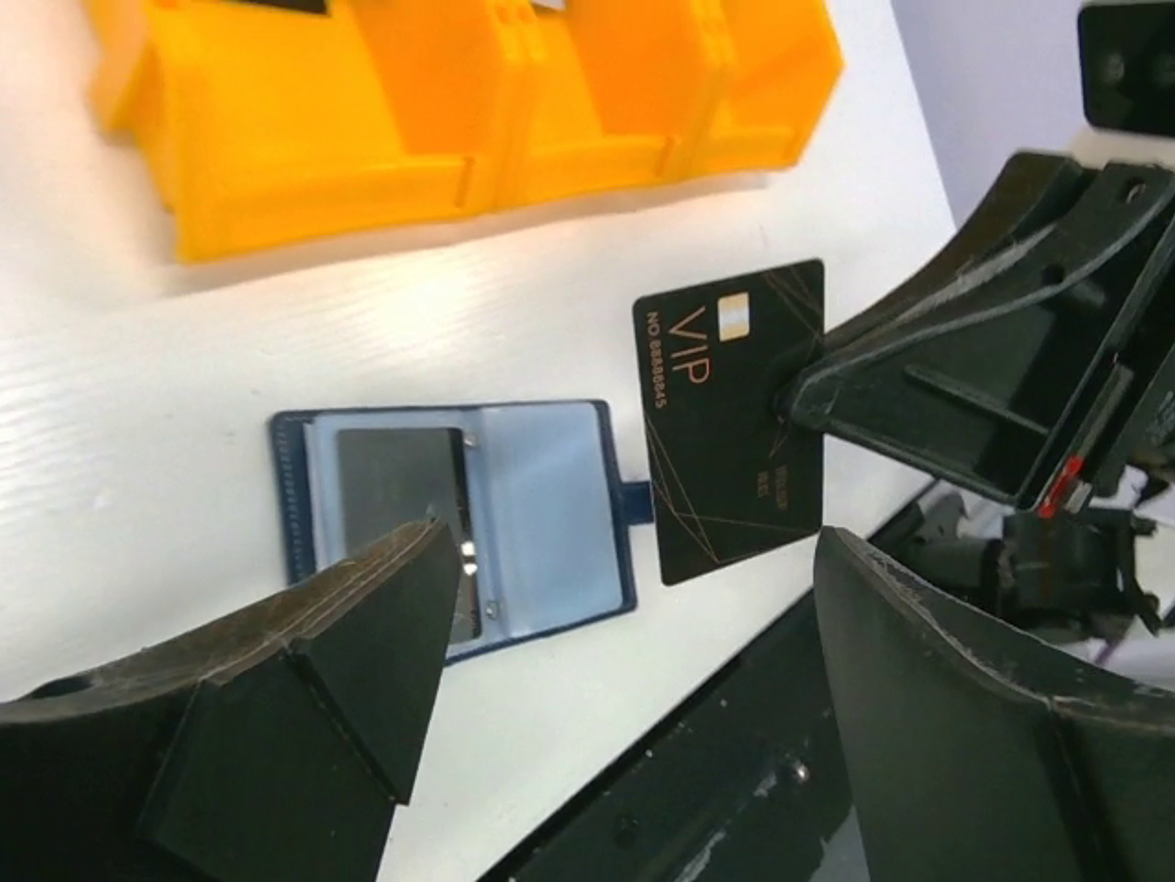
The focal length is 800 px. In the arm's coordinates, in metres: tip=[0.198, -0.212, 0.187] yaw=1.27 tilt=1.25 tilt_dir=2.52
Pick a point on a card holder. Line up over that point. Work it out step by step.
Card holder: pixel (538, 508)
Spot straight below the gripper: (292, 580)
Gap right in the image ≈ 0.097 m
Gap up in the image ≈ 0.036 m
Image right, in the arm's axes = (cos(yaw), sin(yaw)) = (cos(1.27), sin(1.27)) = (0.296, 0.955)
Image up, in the arm's axes = (-sin(yaw), cos(yaw)) = (-0.955, 0.296)
Move = gap right · image right + gap up · image up = 0.097 · (0.296, 0.955) + 0.036 · (-0.955, 0.296) = (-0.006, 0.103) m
New position = tip + move = (0.198, -0.212) + (-0.006, 0.103) = (0.192, -0.109) m
Distance to move = √((-0.006)² + 0.103²) = 0.103 m
Lined up already (within 0.02 m)? 0.103 ≥ 0.02, so no
